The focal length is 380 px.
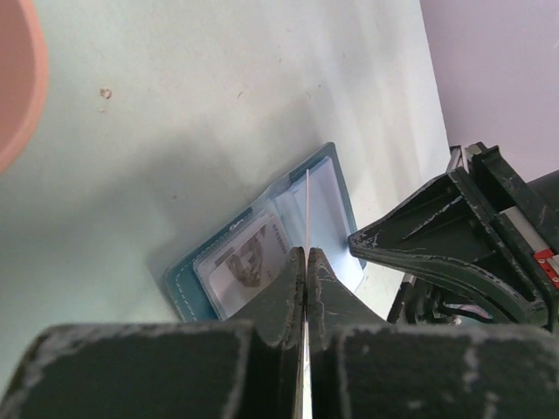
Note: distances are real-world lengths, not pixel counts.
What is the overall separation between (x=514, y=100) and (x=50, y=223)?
26.20 inches

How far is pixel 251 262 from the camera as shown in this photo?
180 mm

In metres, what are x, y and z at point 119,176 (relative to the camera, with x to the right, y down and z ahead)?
(-0.058, -0.012, 0.142)

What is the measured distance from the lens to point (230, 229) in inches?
6.89

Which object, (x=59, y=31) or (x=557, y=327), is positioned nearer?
(x=59, y=31)

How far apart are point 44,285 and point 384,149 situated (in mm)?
308

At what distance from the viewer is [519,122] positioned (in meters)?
0.59

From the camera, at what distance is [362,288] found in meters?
0.30

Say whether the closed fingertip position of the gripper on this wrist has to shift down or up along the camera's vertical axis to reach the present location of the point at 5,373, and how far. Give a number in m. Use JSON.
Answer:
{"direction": "down", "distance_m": 0.028}

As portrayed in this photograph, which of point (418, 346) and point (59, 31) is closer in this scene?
point (418, 346)

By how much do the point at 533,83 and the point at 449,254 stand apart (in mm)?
512

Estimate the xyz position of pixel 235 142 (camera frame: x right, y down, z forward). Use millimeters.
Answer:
(-22, -34, 193)

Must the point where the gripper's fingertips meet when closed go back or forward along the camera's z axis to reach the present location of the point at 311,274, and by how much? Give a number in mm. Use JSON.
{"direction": "back", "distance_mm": 38}

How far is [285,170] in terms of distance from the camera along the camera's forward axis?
22.5cm

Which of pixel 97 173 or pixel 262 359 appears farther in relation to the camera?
pixel 97 173

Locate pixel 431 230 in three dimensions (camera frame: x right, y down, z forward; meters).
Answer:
(0.090, 0.013, 0.217)

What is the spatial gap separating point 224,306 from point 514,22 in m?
0.61

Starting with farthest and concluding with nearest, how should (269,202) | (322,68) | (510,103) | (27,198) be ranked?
(510,103) > (322,68) > (269,202) > (27,198)

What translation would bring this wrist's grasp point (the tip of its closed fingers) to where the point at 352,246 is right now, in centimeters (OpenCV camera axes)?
(3.7, 0.6, 9.6)

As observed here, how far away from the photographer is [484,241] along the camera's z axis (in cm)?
19.2

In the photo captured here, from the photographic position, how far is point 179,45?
6.66 inches

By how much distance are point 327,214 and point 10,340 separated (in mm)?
164

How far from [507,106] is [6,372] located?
68.9cm

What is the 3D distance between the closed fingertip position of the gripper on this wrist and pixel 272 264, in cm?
4.6

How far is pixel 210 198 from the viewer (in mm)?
176

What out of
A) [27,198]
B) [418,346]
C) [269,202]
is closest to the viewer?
[418,346]

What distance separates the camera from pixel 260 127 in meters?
0.21
